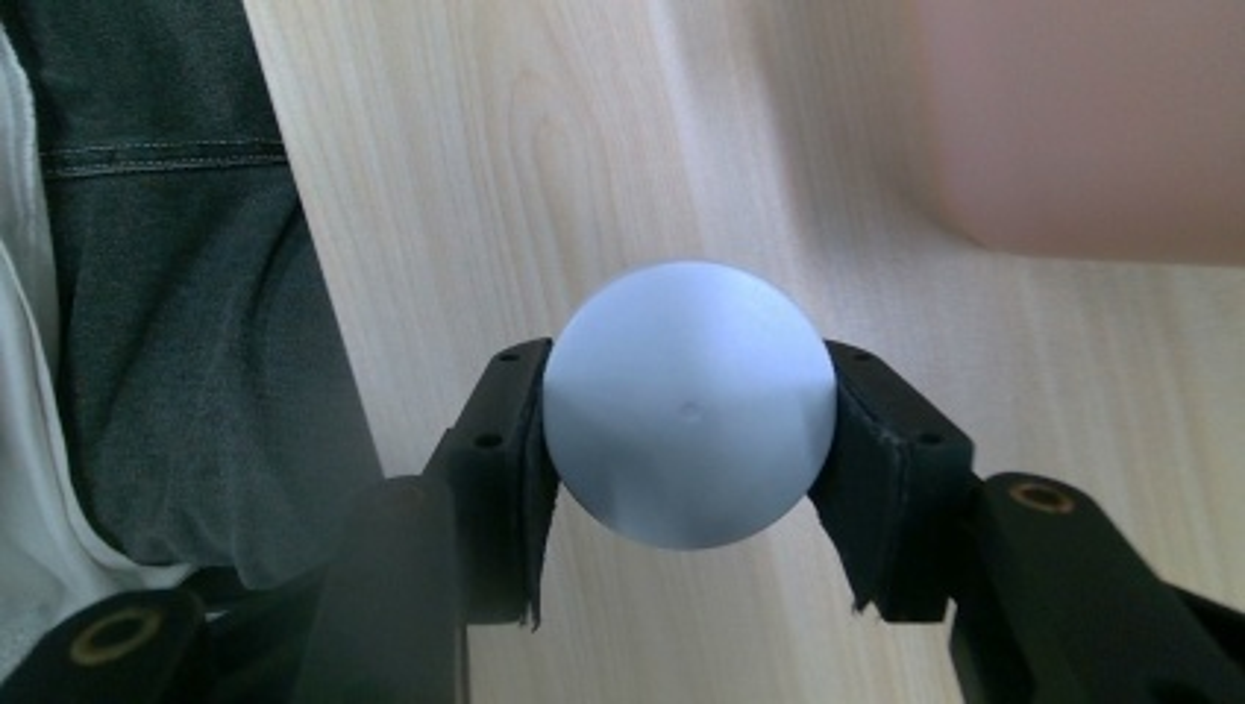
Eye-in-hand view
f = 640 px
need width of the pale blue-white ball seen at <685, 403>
Approx. 40 millimetres

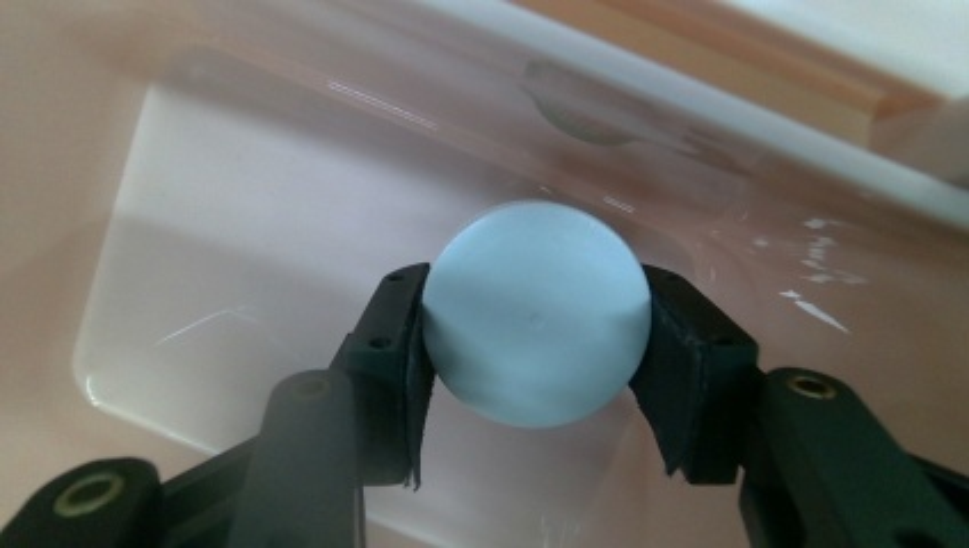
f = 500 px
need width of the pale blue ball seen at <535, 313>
Approx. 40 millimetres

